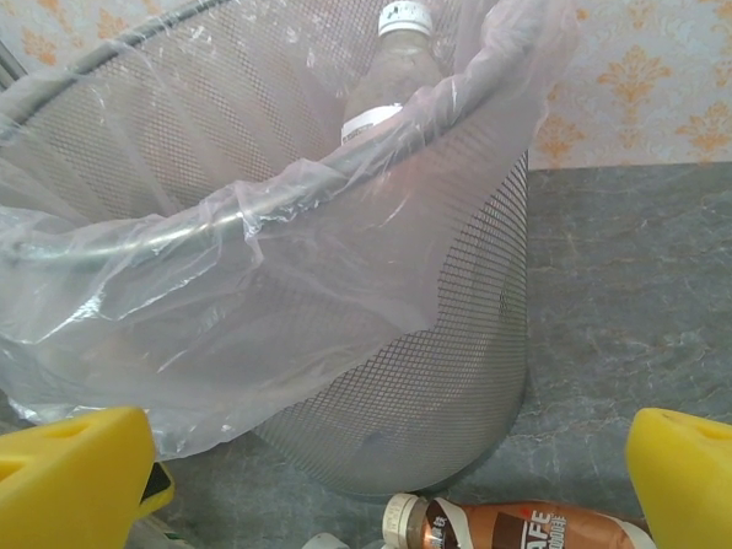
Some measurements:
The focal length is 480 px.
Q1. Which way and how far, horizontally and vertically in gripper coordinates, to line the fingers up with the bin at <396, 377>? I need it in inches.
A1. right: 0.1 inches; down: 2.8 inches

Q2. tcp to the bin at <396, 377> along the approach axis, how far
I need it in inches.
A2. 3.8 inches

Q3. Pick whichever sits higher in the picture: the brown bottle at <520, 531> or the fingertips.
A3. the fingertips

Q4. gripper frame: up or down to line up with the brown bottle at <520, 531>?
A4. down

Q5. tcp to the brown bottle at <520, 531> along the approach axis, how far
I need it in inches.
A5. 3.7 inches

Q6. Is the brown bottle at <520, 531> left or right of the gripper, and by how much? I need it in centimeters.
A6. right: 7.0 centimeters

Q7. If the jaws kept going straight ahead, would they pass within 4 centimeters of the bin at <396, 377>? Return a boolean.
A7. false

